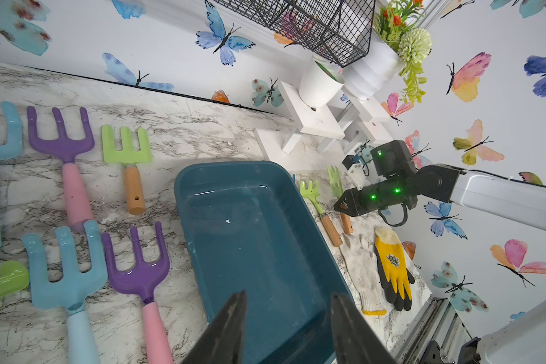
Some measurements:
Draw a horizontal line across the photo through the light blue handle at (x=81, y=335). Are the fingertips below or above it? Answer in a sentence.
The fingertips appear above the light blue handle at (x=81, y=335) in the photo.

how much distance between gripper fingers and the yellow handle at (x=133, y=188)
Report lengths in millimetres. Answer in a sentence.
The distance separating the yellow handle at (x=133, y=188) from the fingertips is 341 mm.

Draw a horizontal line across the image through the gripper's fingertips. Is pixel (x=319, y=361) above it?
No.

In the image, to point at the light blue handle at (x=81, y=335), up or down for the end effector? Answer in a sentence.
To aim directly at the light blue handle at (x=81, y=335), the end effector must shift, in its own camera frame, down.

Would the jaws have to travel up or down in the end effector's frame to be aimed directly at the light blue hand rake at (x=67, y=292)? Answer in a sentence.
In the gripper's own frame, the vertical direction toward the light blue hand rake at (x=67, y=292) is down.

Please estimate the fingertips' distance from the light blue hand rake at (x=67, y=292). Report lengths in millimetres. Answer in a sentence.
Measured at the fingertips, my distance to the light blue hand rake at (x=67, y=292) is 313 mm.

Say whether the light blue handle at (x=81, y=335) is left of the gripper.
Yes.

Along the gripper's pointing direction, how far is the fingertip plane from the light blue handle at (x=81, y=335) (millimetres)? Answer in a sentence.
The light blue handle at (x=81, y=335) lies ahead of the gripper tips, along the gripper axis, by 69 mm.

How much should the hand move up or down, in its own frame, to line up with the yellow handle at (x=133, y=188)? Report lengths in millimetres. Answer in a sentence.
The TCP, moving up or down in the gripper's frame to center on the yellow handle at (x=133, y=188), needs to go 64 mm down.

